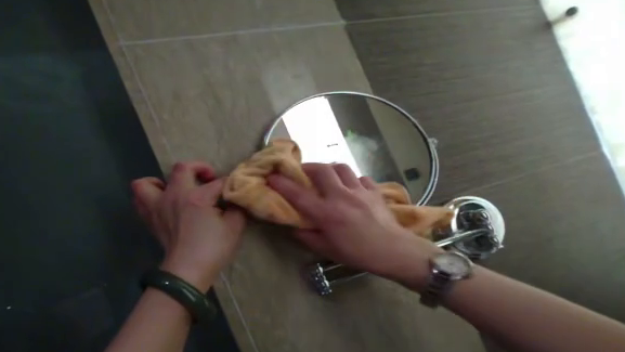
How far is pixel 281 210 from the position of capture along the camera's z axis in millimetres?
292

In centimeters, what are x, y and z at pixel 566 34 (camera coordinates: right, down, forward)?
(37.8, -28.0, 53.4)

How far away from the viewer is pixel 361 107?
1863 mm

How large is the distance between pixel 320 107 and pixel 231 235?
5.201ft

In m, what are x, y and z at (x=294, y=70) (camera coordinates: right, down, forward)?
(-0.021, -0.156, 0.386)

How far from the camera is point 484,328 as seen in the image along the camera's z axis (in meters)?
0.239

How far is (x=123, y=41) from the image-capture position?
1.093 feet

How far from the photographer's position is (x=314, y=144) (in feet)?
6.412

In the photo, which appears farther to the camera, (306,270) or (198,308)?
(306,270)

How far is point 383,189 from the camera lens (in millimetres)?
359

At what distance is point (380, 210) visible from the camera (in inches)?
12.11

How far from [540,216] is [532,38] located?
0.339 meters

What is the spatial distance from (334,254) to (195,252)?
0.110m

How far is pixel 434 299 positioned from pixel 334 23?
402mm

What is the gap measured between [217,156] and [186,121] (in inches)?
2.16

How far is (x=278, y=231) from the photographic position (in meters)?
0.348

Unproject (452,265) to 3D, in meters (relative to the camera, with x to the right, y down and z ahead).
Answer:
(0.104, 0.088, 0.255)

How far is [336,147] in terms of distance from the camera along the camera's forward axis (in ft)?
6.128

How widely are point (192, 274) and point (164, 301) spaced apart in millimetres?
29
